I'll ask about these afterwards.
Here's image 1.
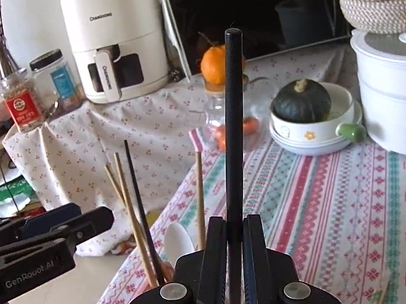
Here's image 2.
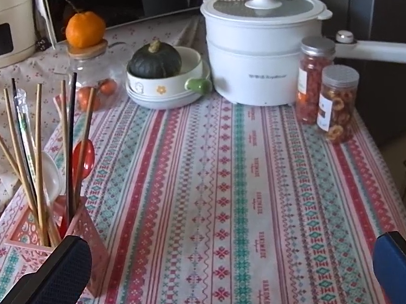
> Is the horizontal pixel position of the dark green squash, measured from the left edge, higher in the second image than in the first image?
no
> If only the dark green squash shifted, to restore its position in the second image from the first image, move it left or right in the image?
left
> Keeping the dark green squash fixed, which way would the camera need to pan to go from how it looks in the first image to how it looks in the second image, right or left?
right
